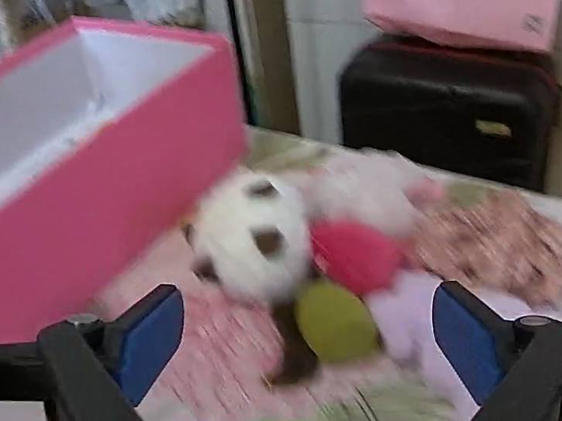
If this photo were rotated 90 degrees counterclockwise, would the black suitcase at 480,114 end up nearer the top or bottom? Top.
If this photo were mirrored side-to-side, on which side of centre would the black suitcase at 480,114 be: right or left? Left.
